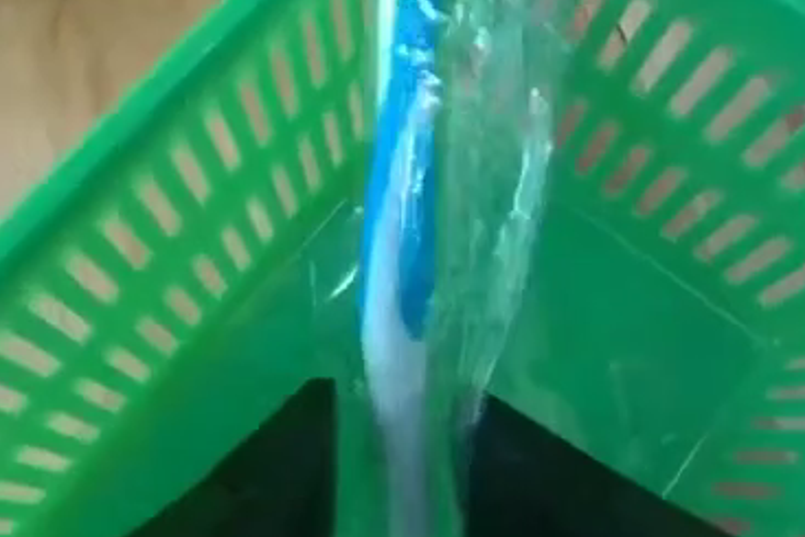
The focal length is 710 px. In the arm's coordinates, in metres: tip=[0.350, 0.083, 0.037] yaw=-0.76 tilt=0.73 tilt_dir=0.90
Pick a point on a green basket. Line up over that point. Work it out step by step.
Green basket: at (110, 343)
Where the gripper would land: (399, 428)
Error right in the picture: about -0.047 m
Error up in the picture: about 0.015 m
Picture right, in the arm's axes = (cos(yaw), sin(yaw)) = (cos(-0.76), sin(-0.76)) = (0.725, -0.689)
Picture up, in the arm's axes = (-sin(yaw), cos(yaw)) = (0.689, 0.725)
Move = error right * picture right + error up * picture up = -0.047 * (0.725, -0.689) + 0.015 * (0.689, 0.725) = (-0.024, 0.043) m
Goal = tip + move = (0.350, 0.083) + (-0.024, 0.043) = (0.326, 0.126) m
Distance to move = sqrt((-0.024)^2 + 0.043^2) = 0.049 m
Already lined up (within 0.02 m)? 0.049 >= 0.02, so no
